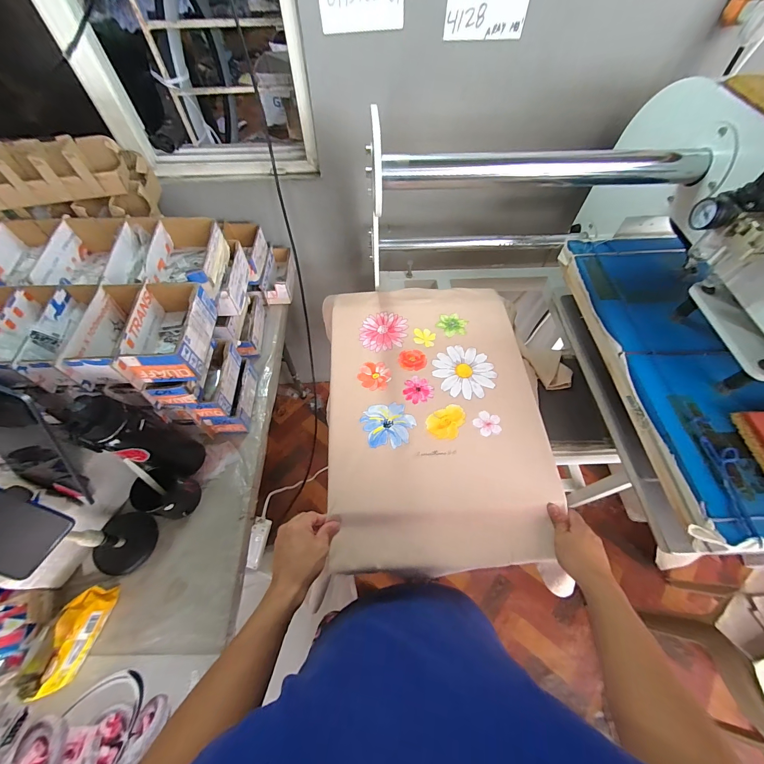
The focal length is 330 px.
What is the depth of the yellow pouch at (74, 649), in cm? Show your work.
Opposite edges: (100, 586), (27, 702)
Actual size ~ 22.5 cm
Apparent size = sqrt((100 - 27)**2 + (702 - 586)**2) = 137 px
Distance from the camera = focal length * actual size / apparent size = 330 * 22.5 / 137 = 54.2 cm
